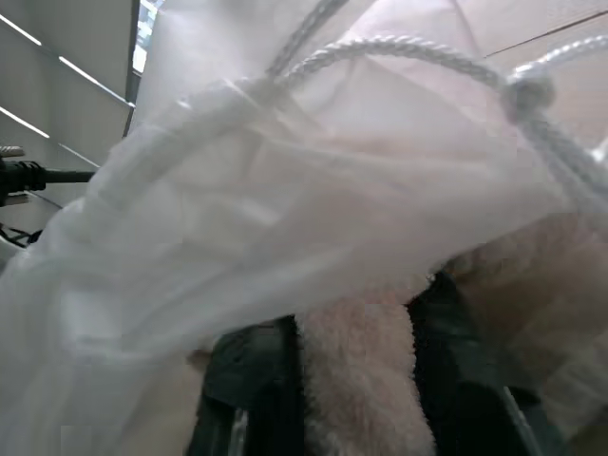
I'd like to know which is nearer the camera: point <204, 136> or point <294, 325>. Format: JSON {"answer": "point <294, 325>"}
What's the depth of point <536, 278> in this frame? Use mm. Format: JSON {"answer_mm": 74}
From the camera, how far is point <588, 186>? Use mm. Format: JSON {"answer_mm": 67}
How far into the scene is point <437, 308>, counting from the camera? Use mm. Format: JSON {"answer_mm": 62}
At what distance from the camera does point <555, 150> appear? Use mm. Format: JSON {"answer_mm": 69}
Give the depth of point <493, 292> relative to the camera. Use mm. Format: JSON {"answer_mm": 76}
